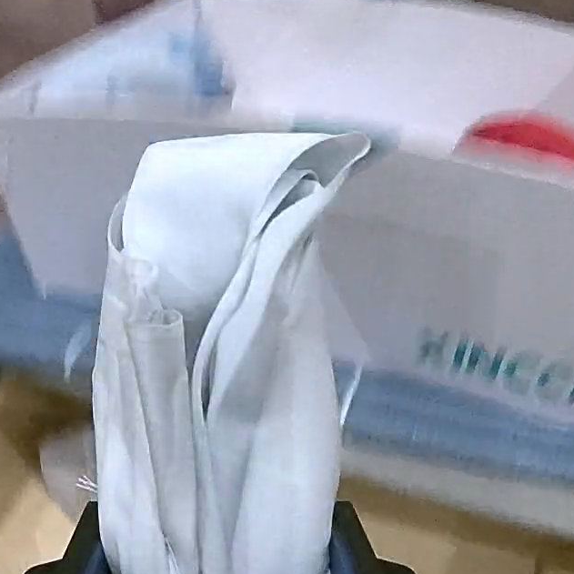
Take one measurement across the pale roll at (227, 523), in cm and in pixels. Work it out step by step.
True span ≈ 4.3 cm
Endpoints: (98, 513), (331, 532)
Apparent span = sqrt((331 - 98)^2 + (532 - 513)^2) = 234 px
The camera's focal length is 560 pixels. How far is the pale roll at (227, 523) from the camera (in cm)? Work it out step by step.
Depth = focal length * true span / apparent span = 560 * 4.3 / 234 = 10.3 cm
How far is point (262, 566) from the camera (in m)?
0.099
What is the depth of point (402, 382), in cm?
22.0
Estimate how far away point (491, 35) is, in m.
0.275
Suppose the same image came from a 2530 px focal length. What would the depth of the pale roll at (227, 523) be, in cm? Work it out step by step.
Depth = focal length * true span / apparent span = 2530 * 4.3 / 234 = 46.5 cm
